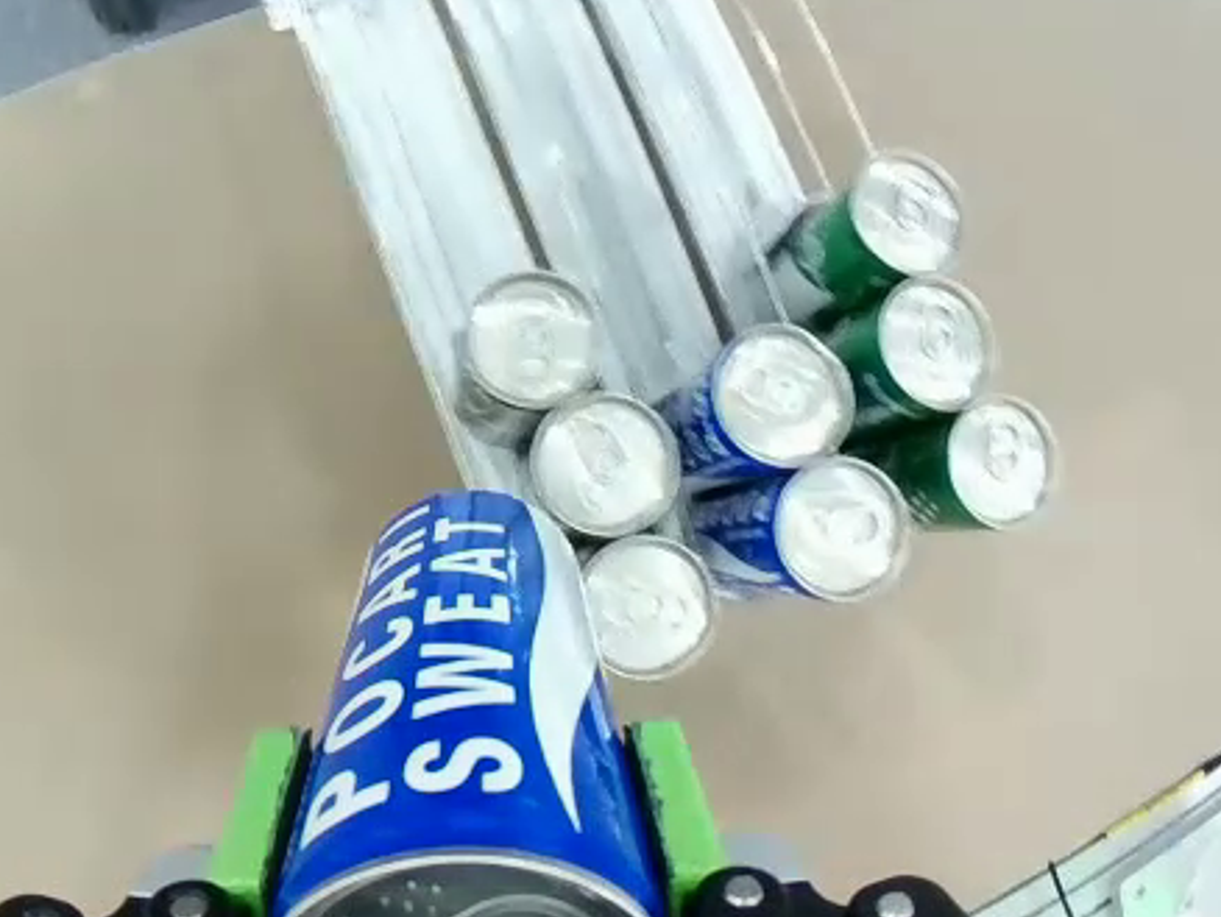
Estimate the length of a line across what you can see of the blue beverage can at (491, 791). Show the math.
True size ≈ 4.3 cm
Endpoints: (305, 791), (636, 791)
Size in pixels = 636 - 305 = 331 px
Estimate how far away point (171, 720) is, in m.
0.46
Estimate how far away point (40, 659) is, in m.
0.46
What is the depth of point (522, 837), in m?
0.10
